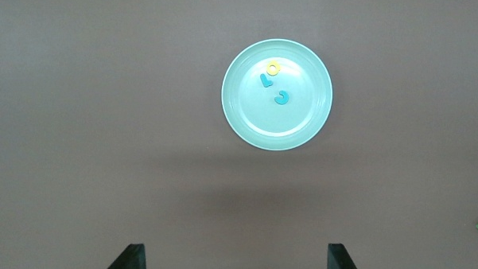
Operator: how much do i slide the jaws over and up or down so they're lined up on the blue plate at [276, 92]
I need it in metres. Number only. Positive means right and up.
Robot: (+0.045, +0.102)
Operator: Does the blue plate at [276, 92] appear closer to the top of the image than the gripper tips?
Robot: yes
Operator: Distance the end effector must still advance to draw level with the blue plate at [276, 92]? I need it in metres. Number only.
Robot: 0.410
